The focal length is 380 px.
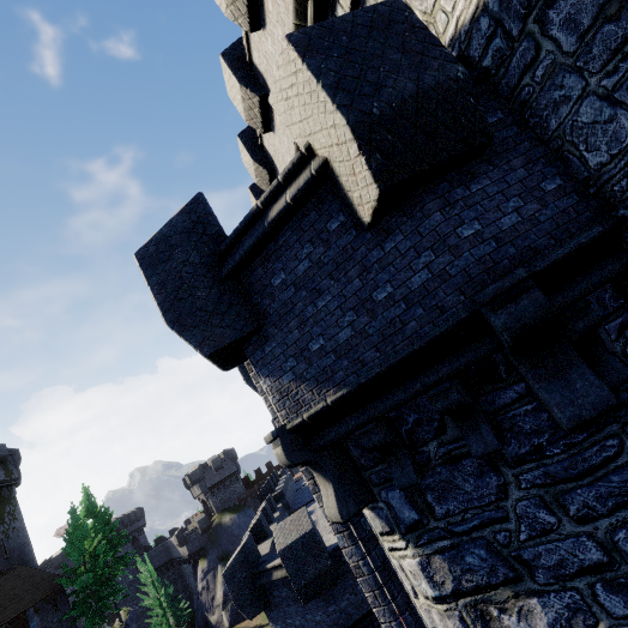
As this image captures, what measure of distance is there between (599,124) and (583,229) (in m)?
0.96

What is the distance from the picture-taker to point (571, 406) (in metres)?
3.29

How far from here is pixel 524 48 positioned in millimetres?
3577

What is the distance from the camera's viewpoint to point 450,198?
3.65 meters

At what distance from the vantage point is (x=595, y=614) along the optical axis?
12.2 ft

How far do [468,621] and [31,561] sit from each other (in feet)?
161

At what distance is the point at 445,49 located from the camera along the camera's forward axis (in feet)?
11.5

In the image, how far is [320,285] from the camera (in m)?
4.50

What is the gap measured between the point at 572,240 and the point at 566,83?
148cm

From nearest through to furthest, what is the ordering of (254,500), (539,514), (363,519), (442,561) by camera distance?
1. (539,514)
2. (442,561)
3. (363,519)
4. (254,500)

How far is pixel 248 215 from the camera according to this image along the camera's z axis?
489cm

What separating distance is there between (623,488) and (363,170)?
3781 millimetres

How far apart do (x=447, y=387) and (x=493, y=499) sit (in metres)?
1.39

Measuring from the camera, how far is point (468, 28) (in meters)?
4.01

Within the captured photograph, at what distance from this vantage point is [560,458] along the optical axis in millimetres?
3695

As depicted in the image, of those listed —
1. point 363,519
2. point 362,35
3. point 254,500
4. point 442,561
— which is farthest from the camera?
point 254,500

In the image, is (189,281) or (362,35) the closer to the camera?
(362,35)

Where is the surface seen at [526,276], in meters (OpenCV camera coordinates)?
(1.83, -0.33, 3.21)

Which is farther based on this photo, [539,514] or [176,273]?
[176,273]

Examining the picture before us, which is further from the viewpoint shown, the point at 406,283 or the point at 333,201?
the point at 333,201

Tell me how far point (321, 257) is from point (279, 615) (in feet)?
49.5

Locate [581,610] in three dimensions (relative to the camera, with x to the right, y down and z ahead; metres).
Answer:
(2.62, 2.88, 3.78)

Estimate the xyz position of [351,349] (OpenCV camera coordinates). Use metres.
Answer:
(0.43, 0.39, 4.36)
